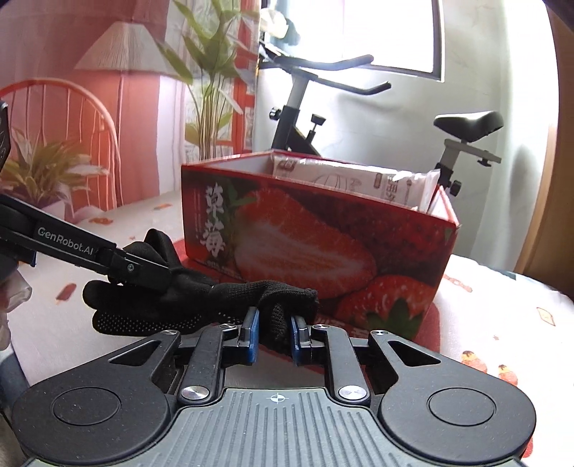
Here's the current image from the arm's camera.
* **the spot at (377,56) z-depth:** 100.0 cm
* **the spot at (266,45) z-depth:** 74.1 cm
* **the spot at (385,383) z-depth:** 6.7 cm
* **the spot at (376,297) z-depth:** 23.4 cm
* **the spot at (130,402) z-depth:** 4.9 cm
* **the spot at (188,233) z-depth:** 34.2 cm
